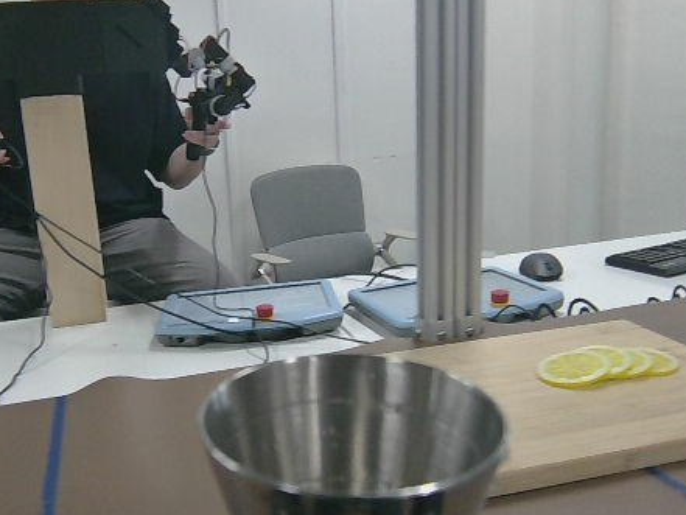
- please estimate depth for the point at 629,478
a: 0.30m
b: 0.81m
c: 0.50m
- c
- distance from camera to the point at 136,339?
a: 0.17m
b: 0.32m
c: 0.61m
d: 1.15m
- d
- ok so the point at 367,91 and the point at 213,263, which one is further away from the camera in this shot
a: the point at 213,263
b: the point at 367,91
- b
